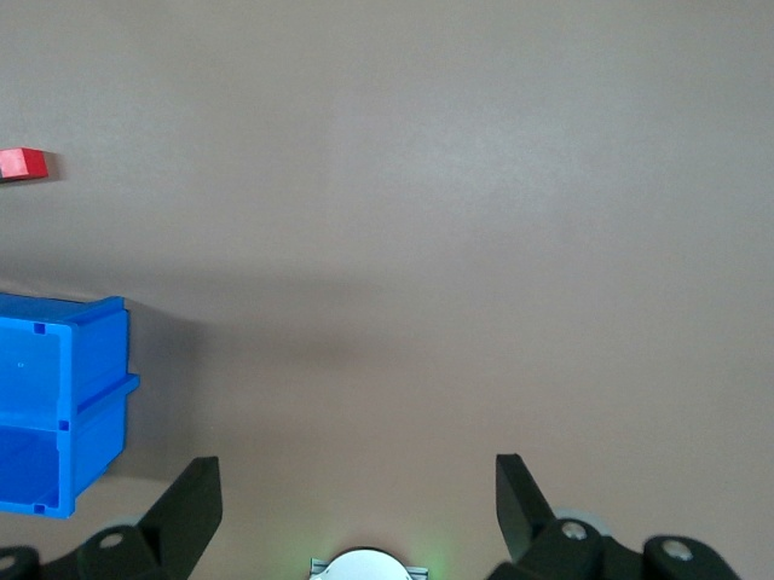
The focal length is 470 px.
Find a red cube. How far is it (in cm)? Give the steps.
Position in the image: (22, 163)
Endpoints: (24, 148), (24, 179)
Size in the image = 179 - 148 = 31 px
True size ≈ 4.1 cm
Distance = focal length * true size / size in the image = 470 * 4.1 / 31 = 62.2 cm
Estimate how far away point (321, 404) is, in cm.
69.7
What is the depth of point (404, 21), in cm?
59.2
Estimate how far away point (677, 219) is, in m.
0.623
